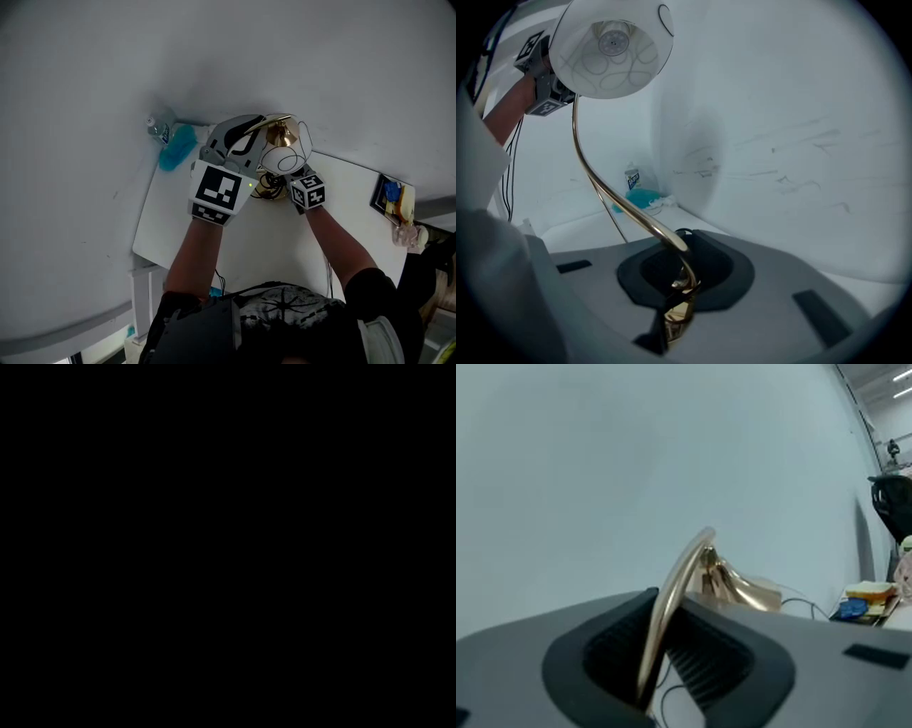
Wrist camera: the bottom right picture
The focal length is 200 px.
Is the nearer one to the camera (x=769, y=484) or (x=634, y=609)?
(x=634, y=609)

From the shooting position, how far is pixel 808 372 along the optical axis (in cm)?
80.6

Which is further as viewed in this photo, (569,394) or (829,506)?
(829,506)

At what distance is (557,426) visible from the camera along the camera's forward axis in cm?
20.1

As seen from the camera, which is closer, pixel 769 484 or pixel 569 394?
pixel 569 394

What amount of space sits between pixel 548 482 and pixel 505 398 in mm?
134

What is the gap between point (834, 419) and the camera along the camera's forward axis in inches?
36.56

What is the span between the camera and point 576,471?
22.1cm

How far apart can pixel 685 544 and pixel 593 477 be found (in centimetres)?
16.4

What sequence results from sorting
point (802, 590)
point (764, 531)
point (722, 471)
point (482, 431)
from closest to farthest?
point (482, 431) → point (722, 471) → point (764, 531) → point (802, 590)

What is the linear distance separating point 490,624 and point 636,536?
0.671 feet

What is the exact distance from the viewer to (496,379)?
14.2cm

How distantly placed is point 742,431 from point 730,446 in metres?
0.070

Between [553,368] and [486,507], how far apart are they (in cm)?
22.0

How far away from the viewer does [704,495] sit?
0.335 meters

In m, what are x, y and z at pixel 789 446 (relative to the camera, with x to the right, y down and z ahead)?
(0.312, -0.269, 0.519)

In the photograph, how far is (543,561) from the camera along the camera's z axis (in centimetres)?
20.6

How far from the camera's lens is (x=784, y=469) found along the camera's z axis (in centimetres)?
49.1

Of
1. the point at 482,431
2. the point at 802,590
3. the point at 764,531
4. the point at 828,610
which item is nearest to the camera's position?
the point at 482,431

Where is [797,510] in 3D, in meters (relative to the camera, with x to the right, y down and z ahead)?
(0.296, -0.081, 0.509)

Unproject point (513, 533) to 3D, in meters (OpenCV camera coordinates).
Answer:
(-0.186, -0.003, 0.185)

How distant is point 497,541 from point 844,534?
1001mm

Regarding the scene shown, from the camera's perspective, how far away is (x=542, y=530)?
0.204 m
